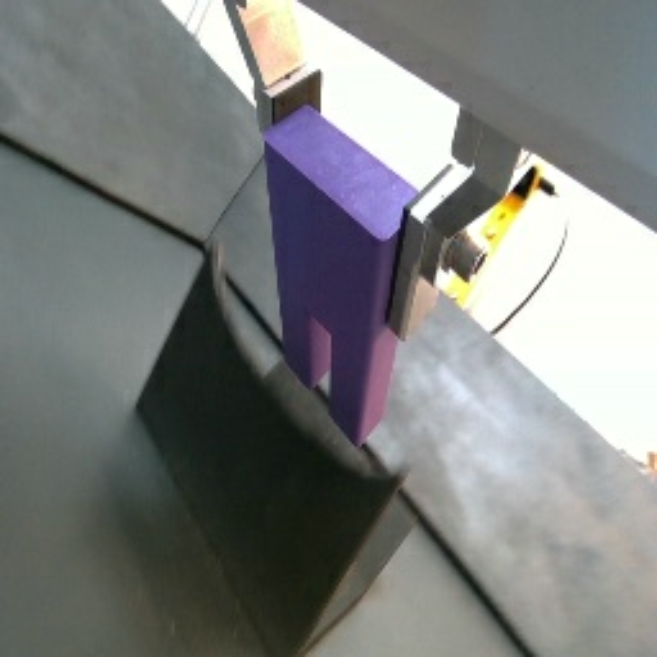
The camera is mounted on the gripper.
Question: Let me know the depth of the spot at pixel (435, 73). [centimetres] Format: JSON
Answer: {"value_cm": 7}

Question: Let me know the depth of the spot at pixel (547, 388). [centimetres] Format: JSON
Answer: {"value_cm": 43}

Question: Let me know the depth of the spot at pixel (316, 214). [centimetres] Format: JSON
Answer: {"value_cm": 12}

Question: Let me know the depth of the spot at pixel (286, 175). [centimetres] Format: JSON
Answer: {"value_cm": 13}

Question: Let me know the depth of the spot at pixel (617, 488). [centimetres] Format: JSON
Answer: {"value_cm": 37}

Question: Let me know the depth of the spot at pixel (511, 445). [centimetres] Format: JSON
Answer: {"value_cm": 39}

